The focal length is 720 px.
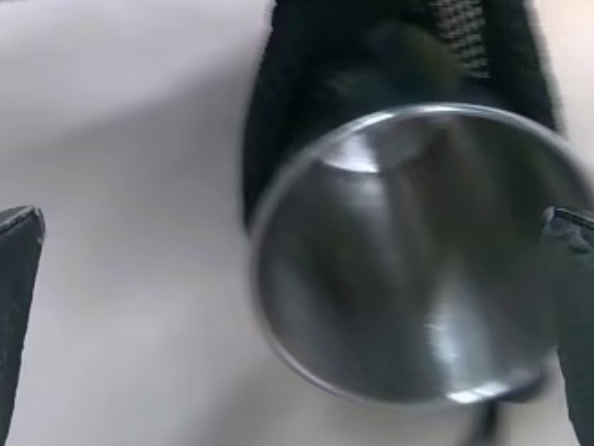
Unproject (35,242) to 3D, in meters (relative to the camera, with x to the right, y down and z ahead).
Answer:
(-0.036, 0.003, 0.095)

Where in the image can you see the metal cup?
(413,251)

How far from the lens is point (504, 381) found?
0.14 m

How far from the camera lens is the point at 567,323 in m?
0.10

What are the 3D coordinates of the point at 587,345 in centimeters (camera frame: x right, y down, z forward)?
(3.5, 1.5, 9.3)

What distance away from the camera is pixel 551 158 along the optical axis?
0.12m

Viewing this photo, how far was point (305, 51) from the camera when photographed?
0.12 meters

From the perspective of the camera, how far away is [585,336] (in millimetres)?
93

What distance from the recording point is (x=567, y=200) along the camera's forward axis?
0.13 m

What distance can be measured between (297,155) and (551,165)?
43 millimetres

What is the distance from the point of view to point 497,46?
0.12 meters

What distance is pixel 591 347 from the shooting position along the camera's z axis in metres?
0.09
